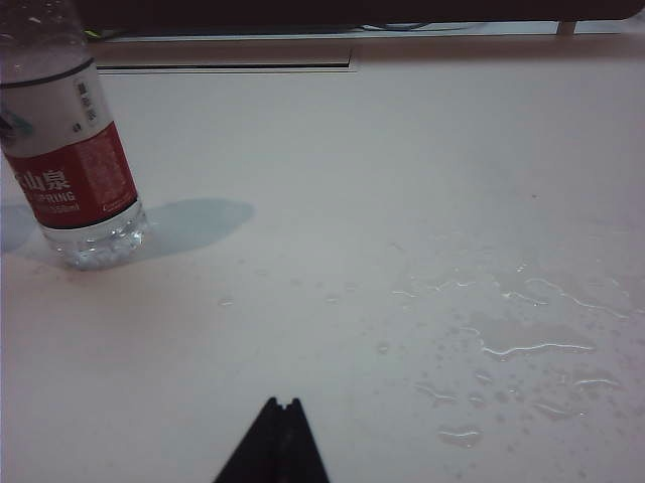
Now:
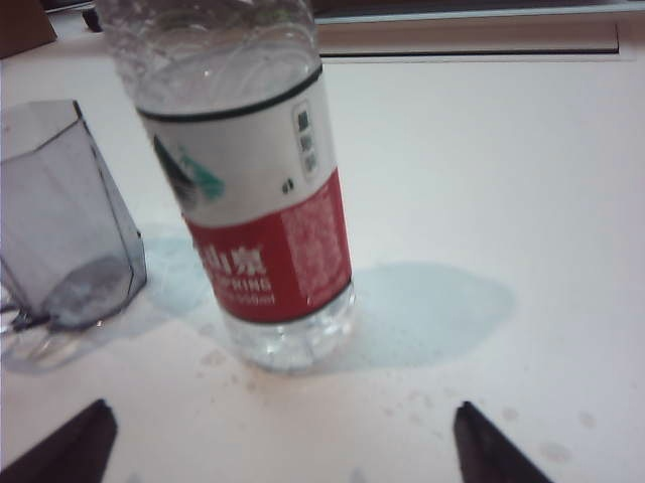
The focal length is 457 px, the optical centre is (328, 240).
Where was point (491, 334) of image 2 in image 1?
[236, 230]
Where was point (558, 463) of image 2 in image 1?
[262, 280]
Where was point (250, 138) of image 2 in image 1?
[47, 97]
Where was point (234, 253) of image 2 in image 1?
[45, 174]
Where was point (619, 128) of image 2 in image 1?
[336, 114]
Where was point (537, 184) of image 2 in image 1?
[279, 149]
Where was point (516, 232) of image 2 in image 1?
[260, 177]
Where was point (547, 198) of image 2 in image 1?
[283, 157]
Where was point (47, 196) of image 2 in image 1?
out of view
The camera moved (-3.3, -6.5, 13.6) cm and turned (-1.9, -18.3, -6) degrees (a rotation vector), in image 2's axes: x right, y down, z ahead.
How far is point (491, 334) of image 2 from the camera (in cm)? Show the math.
Match in image 1: (236, 230)
Lens distortion: small
Without the rotation = (236, 230) rotated by (1.9, 18.3, 6) degrees = (386, 213)
Disparity in y = 213 - 334 = -121 px
Pixels from centre = 213 - 240 = -27 px
Depth = (focal length × move down - pixels from centre × move ahead) / disparity = (457 × (-6.5) - (-27) × 13.6) / (-121) = (-2970.5 - (-367.2)) / (-121) = -2603.3 / (-121) = 21.5 cm
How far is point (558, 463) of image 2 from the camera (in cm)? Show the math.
Match in image 1: (262, 280)
Lens distortion: small
Without the rotation = (262, 280) rotated by (1.9, 18.3, 6) degrees = (406, 265)
Disparity in y = 265 - 463 = -198 px
Pixels from centre = 265 - 240 = 25 px
Depth = (focal length × move down - pixels from centre × move ahead) / disparity = (457 × (-6.5) - 25 × 13.6) / (-198) = (-2970.5 - 340) / (-198) = -3310.5 / (-198) = 16.7 cm
